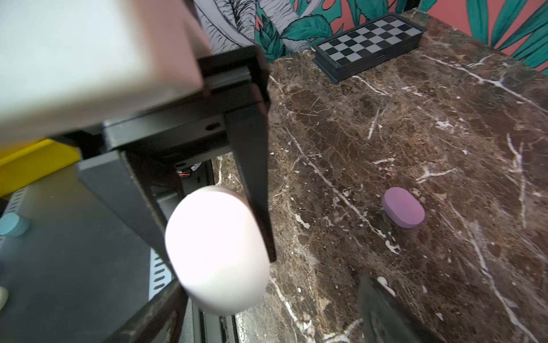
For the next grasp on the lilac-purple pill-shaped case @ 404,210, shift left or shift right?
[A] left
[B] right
B
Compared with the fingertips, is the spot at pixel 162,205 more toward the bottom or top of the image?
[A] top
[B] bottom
A
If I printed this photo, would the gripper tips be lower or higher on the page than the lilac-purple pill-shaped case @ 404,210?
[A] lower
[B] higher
A
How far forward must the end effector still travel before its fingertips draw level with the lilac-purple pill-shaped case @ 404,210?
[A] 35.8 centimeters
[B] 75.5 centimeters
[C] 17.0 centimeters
C
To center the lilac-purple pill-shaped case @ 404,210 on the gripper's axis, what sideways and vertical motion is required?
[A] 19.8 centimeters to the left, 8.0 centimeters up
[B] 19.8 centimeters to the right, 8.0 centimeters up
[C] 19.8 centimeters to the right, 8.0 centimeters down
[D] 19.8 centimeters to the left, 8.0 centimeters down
C
